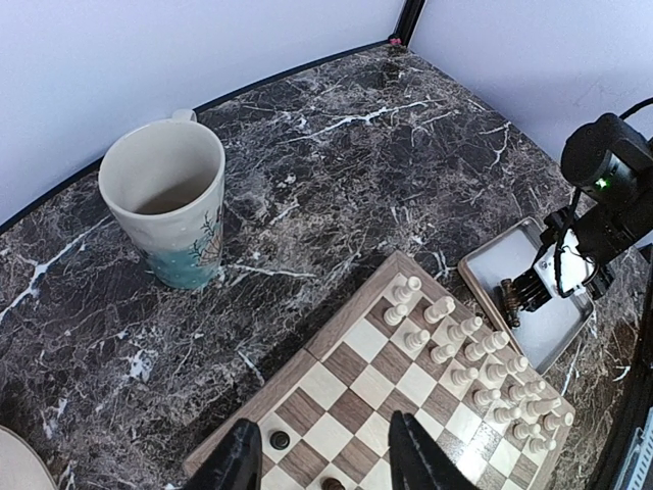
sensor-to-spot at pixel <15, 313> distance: 26.7 cm
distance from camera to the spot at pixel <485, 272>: 38.9 cm
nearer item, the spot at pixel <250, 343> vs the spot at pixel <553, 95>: The spot at pixel <250, 343>
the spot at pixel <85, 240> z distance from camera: 32.4 cm
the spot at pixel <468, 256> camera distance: 38.9 cm
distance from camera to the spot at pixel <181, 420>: 26.1 cm
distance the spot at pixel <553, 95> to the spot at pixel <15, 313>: 90.8 cm
